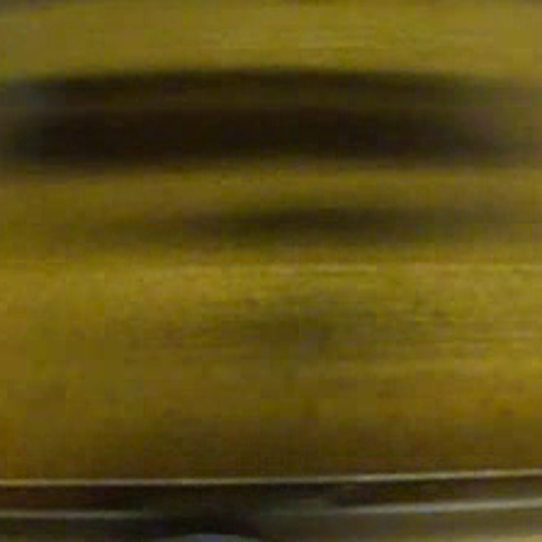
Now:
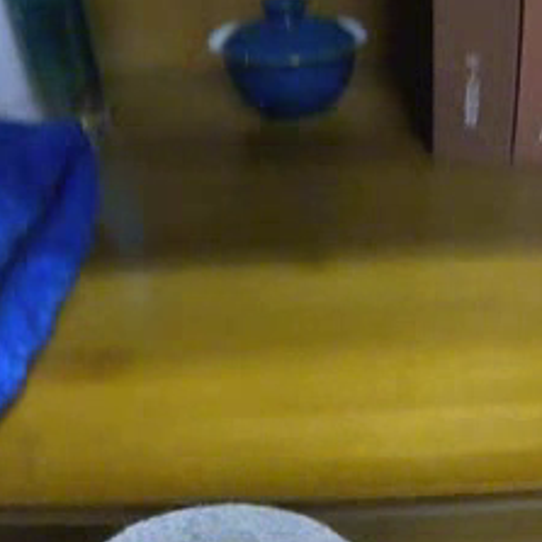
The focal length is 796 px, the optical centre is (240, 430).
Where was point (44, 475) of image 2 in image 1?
out of view
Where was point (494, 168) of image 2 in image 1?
out of view
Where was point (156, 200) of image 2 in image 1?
out of view
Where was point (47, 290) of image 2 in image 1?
out of view
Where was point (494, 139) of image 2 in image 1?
out of view
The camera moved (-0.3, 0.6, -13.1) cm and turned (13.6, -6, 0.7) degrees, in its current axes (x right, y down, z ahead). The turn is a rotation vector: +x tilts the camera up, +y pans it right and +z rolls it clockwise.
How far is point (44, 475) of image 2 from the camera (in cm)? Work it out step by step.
Match in image 1: out of view, so can't triangulate
Depth by eye ≈ 22.9 cm
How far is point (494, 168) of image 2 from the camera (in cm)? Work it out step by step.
Match in image 1: out of view, so can't triangulate
Depth by eye ≈ 32.0 cm
